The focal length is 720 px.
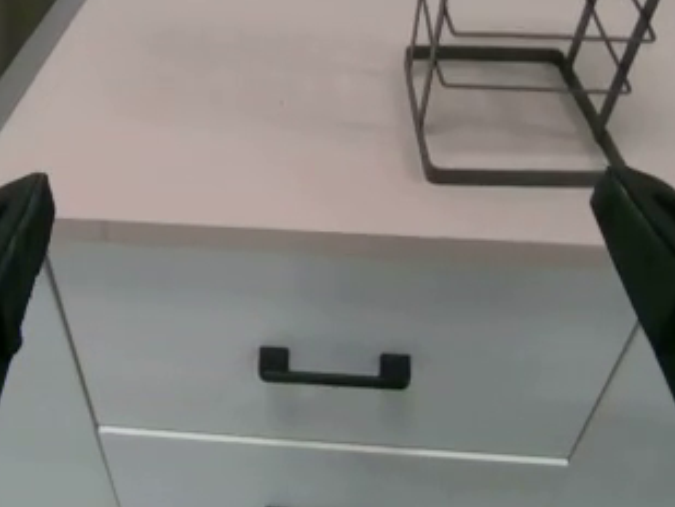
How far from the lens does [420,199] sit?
1.295ft

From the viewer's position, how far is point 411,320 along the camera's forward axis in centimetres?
44.1

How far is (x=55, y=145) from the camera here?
0.415 metres

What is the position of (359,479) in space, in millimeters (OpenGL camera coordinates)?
(16, -181, -580)

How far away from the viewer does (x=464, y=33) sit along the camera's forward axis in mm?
521

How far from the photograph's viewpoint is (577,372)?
0.473 m

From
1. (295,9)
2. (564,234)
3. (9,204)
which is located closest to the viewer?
(9,204)

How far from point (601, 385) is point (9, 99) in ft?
1.407

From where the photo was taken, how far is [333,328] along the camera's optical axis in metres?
0.449

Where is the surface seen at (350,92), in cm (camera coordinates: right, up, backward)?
(0.7, 10.7, -47.7)

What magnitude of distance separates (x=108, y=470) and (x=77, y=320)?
0.644 ft

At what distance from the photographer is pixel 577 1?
60.8 cm

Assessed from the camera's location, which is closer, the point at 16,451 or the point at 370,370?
the point at 370,370

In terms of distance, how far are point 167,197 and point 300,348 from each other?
140 mm

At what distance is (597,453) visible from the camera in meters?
0.539

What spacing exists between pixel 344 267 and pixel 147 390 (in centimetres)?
19.1

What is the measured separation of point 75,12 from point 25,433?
1.116ft

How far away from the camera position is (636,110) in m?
0.477

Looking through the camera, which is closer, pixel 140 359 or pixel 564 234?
pixel 564 234

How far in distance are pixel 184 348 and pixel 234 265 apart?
9.2 centimetres

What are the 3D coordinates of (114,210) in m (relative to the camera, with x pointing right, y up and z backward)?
(-0.119, 0.022, -0.371)

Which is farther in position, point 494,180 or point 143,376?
point 143,376

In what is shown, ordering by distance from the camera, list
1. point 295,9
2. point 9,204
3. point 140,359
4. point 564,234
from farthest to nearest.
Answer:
point 295,9, point 140,359, point 564,234, point 9,204
